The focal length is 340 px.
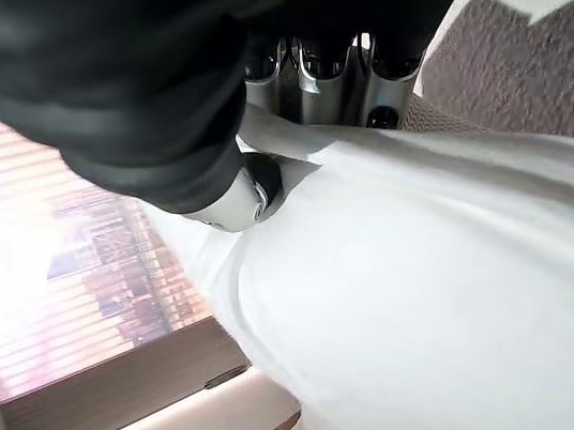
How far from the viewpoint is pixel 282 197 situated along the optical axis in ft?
0.37

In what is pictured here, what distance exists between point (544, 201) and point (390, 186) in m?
0.04

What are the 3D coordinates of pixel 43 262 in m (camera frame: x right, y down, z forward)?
(-0.745, 0.146, 0.997)

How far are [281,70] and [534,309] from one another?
0.11 meters

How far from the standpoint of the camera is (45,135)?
0.05 m

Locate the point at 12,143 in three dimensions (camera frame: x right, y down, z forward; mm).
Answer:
(-735, -190, 883)

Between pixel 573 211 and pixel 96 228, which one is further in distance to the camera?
pixel 96 228

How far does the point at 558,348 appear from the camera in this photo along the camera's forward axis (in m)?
0.10

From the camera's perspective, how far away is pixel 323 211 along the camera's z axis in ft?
0.35

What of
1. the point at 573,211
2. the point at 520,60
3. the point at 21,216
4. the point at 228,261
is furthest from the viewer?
the point at 21,216

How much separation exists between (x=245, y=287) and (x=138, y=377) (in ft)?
4.12

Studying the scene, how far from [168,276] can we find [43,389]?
0.56m

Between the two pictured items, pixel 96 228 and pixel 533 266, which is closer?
pixel 533 266

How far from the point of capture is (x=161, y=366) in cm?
116.7

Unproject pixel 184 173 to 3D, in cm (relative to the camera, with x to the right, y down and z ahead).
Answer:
(-2.1, -0.9, 7.0)

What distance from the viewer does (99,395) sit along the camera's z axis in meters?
1.09

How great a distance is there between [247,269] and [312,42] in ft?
0.24

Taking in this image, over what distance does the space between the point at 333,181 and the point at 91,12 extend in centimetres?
7.7

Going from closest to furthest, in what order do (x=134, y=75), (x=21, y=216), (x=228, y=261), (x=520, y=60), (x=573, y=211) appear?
1. (x=134, y=75)
2. (x=573, y=211)
3. (x=228, y=261)
4. (x=520, y=60)
5. (x=21, y=216)

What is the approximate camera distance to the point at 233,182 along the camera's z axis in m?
0.09

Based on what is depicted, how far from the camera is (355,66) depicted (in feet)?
0.36

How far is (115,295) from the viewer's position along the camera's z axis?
1111 millimetres

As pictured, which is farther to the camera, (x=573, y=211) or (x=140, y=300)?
(x=140, y=300)
